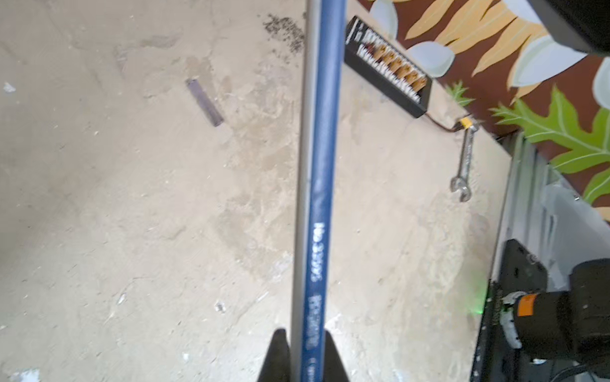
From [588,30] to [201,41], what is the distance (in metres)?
0.32

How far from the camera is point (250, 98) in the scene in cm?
34.2

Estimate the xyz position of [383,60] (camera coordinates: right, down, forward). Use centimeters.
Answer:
(10.4, -16.3, 43.5)

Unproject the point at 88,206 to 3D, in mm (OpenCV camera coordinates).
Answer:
(-161, 10, 248)

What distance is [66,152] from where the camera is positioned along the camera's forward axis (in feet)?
0.82

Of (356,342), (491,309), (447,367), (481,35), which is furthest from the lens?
(481,35)

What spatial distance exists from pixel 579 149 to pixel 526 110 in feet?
0.33

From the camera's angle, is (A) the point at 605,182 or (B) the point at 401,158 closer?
(B) the point at 401,158

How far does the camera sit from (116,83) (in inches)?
11.18

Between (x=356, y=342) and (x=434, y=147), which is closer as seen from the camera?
(x=356, y=342)

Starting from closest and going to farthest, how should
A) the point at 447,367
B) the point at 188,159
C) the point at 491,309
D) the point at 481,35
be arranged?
the point at 188,159, the point at 447,367, the point at 491,309, the point at 481,35

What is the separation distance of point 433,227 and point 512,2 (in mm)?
313

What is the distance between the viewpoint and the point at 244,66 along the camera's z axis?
0.35 m

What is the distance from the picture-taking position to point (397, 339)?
336mm

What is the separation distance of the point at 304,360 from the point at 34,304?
23.0cm

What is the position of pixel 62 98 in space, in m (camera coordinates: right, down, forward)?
(-0.194, -0.070, 0.261)

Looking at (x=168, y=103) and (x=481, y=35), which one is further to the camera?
(x=481, y=35)

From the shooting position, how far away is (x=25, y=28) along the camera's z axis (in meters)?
0.26

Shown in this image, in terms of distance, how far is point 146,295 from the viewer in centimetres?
24.9

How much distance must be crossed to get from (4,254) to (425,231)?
0.38 metres

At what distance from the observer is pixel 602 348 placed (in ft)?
1.00

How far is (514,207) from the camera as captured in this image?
49.2 cm

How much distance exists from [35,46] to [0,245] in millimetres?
151
